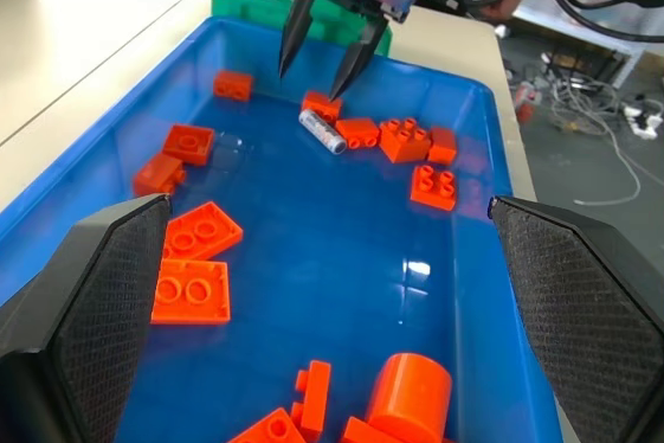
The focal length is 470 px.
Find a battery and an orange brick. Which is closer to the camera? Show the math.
Battery: at (310, 120), depth ≈ 35.3 cm
Orange brick: at (192, 286), depth ≈ 22.5 cm
Depths: 22.5 < 35.3
Closer: orange brick
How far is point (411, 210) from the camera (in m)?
0.312
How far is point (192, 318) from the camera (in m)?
0.214
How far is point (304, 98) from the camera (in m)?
0.369
